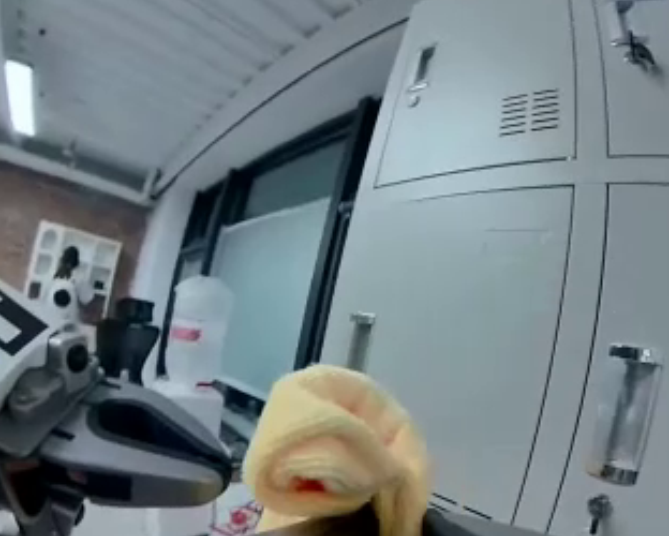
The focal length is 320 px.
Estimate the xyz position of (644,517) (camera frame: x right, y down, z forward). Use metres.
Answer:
(0.222, 0.170, 0.121)

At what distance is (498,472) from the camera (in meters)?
0.22

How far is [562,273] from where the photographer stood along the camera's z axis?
0.792ft

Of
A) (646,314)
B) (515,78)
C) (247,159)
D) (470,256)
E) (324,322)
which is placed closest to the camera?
(646,314)

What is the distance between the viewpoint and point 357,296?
1.366ft

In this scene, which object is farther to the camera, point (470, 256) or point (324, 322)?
point (324, 322)

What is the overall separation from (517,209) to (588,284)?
10.5 cm

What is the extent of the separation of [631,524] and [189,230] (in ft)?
14.08

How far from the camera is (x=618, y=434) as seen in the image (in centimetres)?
16.3

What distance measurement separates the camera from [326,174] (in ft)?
7.33

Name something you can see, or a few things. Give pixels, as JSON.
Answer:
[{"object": "cloth", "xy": [344, 455]}]

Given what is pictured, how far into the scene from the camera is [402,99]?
19.31 inches

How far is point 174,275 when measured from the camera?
12.490ft

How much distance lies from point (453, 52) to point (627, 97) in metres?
0.27

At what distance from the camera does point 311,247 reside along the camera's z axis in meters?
1.98

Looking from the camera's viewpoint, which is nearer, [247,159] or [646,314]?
[646,314]

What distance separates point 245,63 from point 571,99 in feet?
8.34

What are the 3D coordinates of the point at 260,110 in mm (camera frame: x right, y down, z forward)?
(-551, -1153, 2389)
